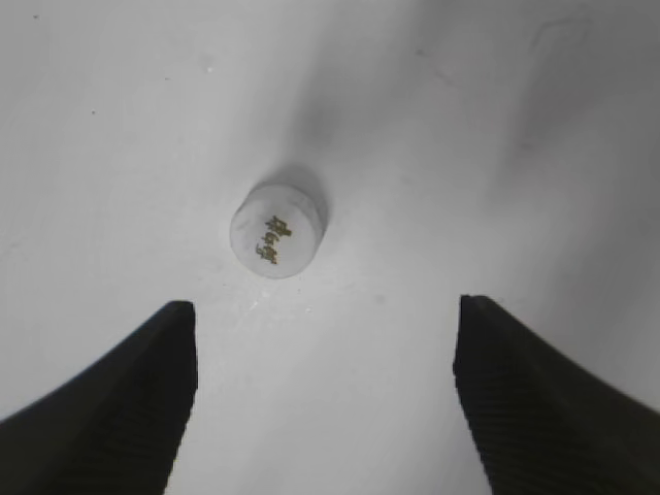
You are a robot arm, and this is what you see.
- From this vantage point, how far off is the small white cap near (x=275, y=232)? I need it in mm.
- 162 millimeters
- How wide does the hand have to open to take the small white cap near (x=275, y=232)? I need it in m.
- 0.028 meters
